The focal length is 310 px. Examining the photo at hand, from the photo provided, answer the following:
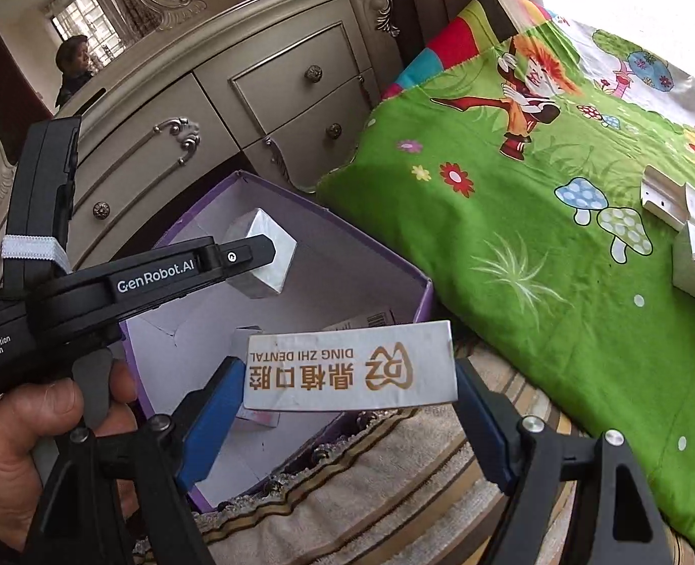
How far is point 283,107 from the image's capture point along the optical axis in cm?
39.9

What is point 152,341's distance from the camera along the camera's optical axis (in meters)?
0.340

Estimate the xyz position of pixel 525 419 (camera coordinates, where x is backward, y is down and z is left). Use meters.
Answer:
(-0.072, 0.039, -0.050)

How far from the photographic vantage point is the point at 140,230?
0.405 metres

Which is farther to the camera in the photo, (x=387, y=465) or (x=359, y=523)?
(x=387, y=465)

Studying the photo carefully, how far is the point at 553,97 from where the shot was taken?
28.7 centimetres

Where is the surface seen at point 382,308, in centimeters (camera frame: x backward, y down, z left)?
(-28.6, 2.4, -3.2)

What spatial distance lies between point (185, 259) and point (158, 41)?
1.191ft

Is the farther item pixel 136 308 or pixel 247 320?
pixel 247 320

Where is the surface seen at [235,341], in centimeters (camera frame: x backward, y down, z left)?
(-28.7, 5.8, 10.9)

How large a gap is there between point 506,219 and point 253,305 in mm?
305

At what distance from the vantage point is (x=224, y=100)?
34.8cm

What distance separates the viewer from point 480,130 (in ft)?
0.856

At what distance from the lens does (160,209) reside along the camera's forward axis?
0.408 meters

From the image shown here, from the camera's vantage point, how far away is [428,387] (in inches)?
3.88

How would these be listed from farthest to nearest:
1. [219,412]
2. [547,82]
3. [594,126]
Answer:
[547,82] → [594,126] → [219,412]

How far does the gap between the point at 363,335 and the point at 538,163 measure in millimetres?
248

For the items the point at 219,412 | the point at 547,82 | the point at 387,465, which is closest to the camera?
the point at 219,412

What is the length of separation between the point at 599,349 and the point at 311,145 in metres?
0.471

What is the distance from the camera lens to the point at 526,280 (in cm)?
18.6

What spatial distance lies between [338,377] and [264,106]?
413 millimetres

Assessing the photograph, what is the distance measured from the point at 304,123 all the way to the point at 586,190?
0.397m

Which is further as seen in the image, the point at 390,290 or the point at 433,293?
the point at 390,290
